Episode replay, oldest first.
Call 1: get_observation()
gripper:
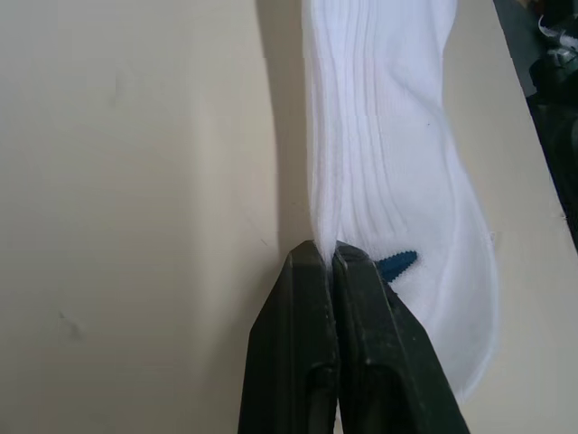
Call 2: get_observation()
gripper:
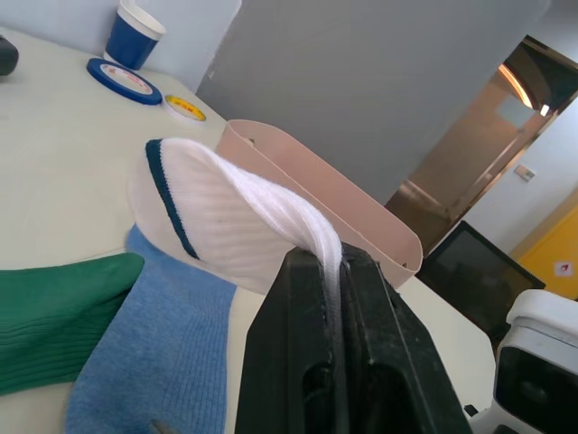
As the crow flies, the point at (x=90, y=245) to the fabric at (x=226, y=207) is 19.7 centimeters.
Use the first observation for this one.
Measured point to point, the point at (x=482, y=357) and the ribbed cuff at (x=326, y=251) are 6.0 centimeters apart.
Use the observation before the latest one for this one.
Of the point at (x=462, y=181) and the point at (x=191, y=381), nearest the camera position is the point at (x=191, y=381).
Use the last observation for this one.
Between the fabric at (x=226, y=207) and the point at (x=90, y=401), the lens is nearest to the fabric at (x=226, y=207).
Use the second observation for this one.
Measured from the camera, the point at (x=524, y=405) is 14.2 centimeters away.
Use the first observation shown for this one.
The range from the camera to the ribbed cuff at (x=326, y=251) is 8.7 centimeters.
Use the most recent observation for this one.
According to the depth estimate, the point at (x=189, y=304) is 24.7 centimeters from the camera.
